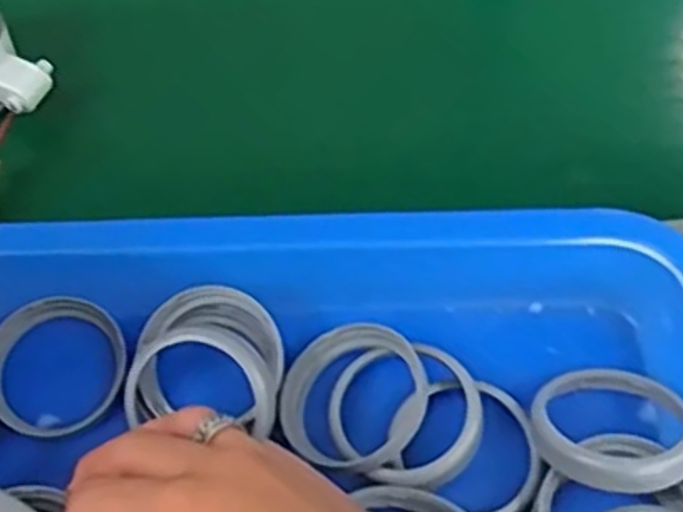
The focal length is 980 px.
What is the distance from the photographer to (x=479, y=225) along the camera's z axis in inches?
16.04

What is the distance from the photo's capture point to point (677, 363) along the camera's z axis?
410 millimetres

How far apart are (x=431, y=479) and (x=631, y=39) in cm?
59.7

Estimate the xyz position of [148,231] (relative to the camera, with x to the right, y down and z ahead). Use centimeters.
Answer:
(-7.9, -1.0, 39.9)

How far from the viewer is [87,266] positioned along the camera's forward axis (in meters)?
0.403

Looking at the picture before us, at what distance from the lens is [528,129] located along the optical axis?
913 mm

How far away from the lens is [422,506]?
37.4 cm

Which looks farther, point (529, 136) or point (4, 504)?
point (529, 136)

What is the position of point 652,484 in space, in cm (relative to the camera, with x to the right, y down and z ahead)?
(10.7, 7.9, 36.1)

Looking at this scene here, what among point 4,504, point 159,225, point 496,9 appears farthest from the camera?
point 496,9

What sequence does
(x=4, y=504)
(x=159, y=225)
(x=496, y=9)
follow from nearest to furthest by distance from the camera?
(x=4, y=504) < (x=159, y=225) < (x=496, y=9)

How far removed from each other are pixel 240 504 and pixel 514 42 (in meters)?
0.656

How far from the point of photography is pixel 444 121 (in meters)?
0.907

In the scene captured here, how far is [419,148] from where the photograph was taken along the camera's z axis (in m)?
0.912

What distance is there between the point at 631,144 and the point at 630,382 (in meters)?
0.567

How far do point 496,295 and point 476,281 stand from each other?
1.2cm

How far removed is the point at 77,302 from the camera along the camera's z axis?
1.353 ft

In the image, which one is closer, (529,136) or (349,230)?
(349,230)

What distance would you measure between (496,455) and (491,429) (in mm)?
11

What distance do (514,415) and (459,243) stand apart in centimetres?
7.1

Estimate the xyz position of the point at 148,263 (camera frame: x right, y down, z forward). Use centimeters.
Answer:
(-8.0, 0.3, 40.3)

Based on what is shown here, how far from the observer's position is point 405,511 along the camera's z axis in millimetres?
380

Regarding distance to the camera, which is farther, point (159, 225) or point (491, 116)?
point (491, 116)
